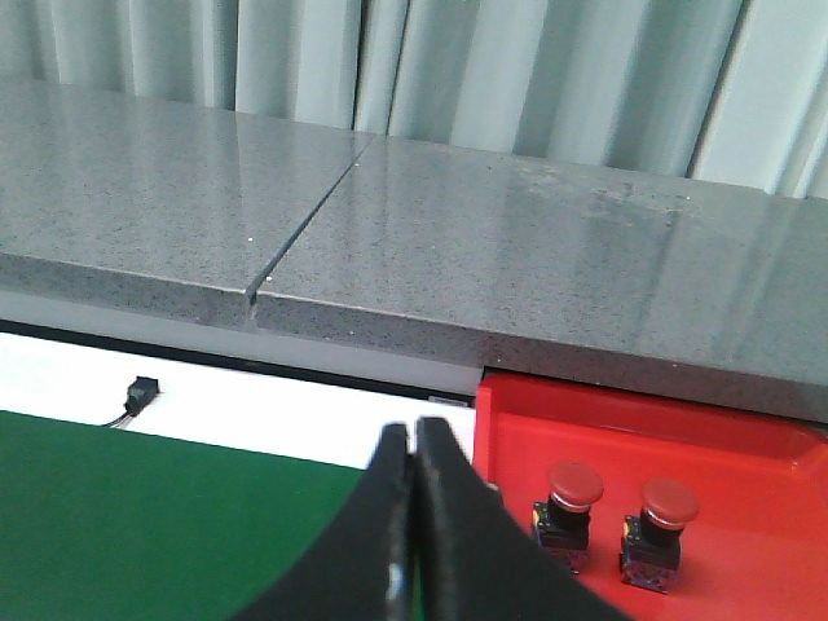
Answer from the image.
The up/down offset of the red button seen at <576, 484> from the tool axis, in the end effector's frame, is 21 cm down.
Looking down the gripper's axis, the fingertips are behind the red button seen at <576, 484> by 27 cm.
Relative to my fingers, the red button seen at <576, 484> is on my right.
